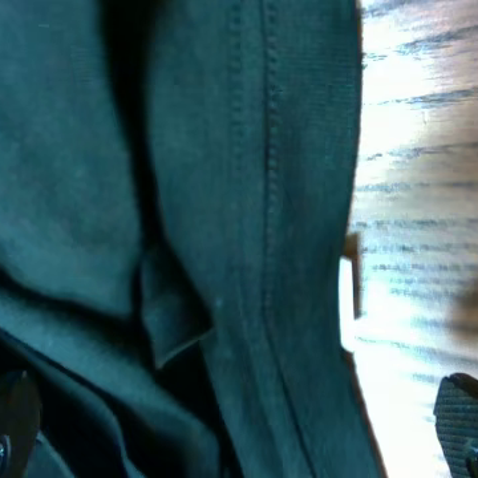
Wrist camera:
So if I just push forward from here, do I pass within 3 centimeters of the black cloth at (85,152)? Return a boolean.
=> False
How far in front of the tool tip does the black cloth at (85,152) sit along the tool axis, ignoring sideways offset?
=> 4.1 centimeters
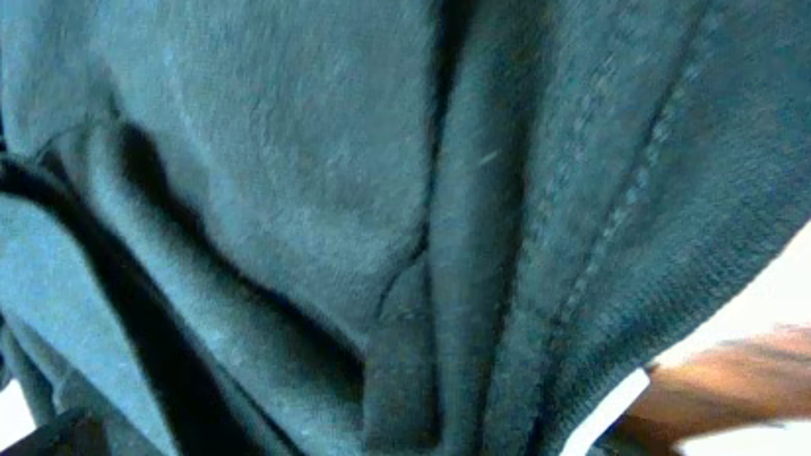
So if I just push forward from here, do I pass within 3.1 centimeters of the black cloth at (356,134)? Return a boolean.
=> False
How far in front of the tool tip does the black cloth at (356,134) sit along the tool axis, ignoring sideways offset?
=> 2.1 centimeters
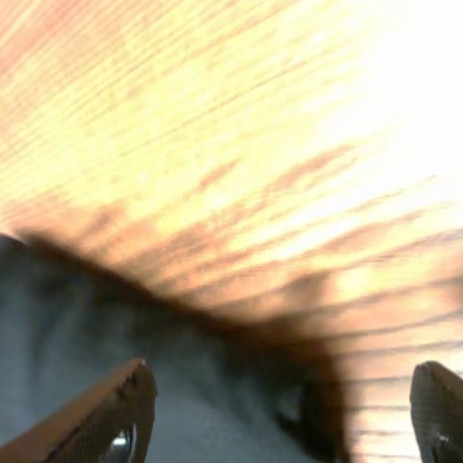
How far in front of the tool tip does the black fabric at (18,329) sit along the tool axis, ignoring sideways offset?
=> 8.6 centimeters
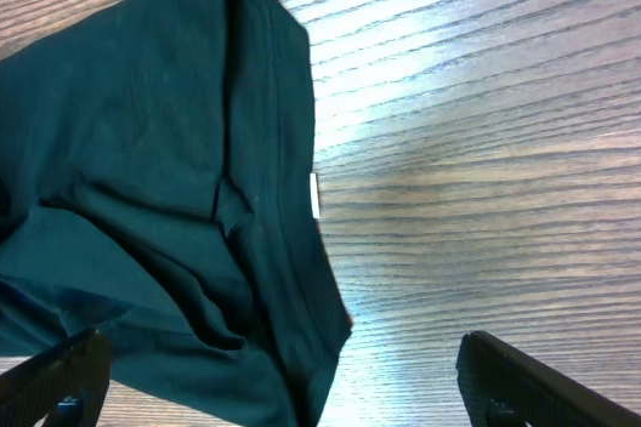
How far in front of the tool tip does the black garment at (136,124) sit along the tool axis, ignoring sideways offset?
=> 16.3 centimeters
